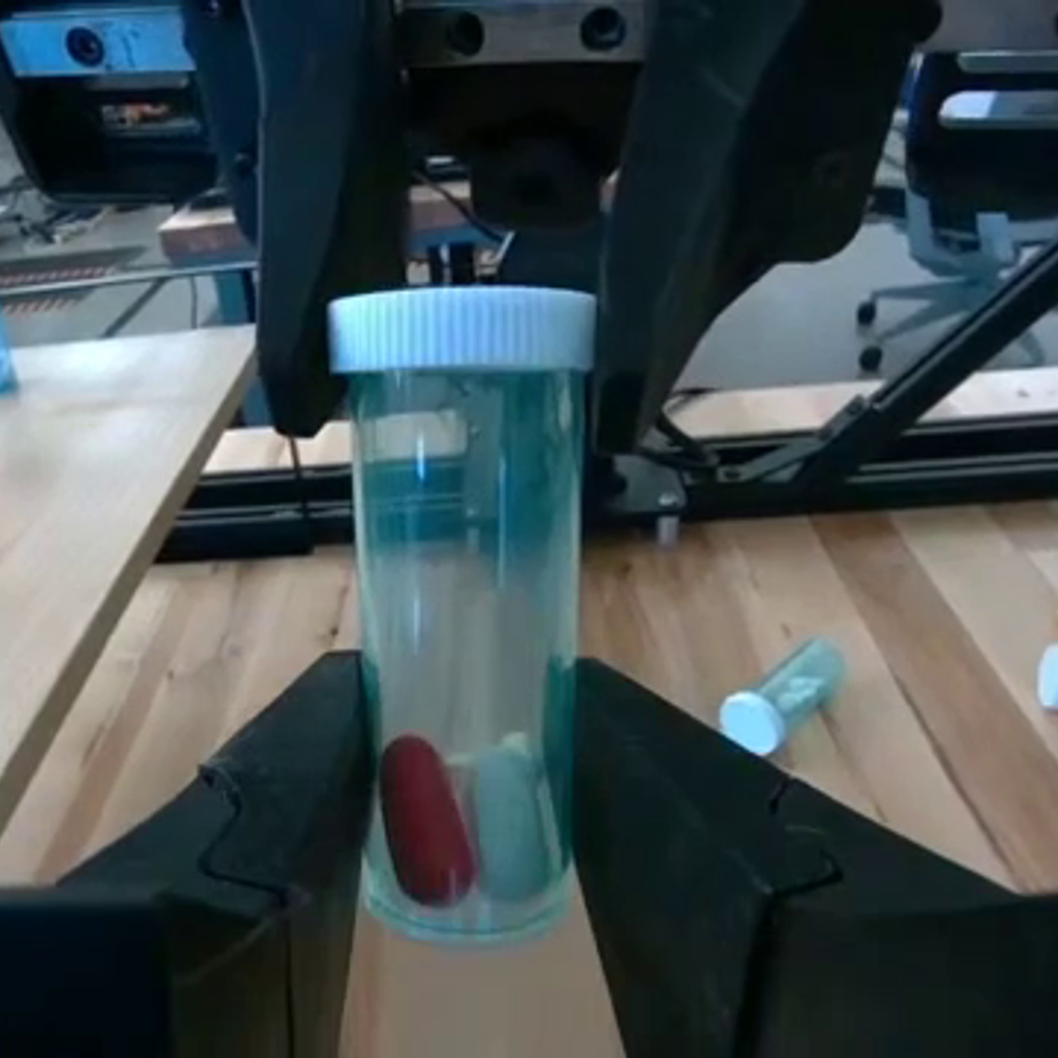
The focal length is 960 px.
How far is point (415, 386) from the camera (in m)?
0.090
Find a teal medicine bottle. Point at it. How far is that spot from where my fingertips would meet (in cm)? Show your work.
Where the fingertips would meet: at (479, 703), depth ≈ 11.0 cm
Teal medicine bottle: at (456, 615), depth ≈ 9.3 cm
Forward = object depth - fingertip depth = 9.3 - 11.0 = -1.7 cm
Right of the fingertips ≈ -0.4 cm
Down from the fingertips ≈ -1.1 cm
Total distance = √(forward² + right² + down²) = √((-1.7)² + (-0.4)² + (-1.1)²) = 2.1 cm
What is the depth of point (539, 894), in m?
0.097
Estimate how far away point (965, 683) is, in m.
0.415
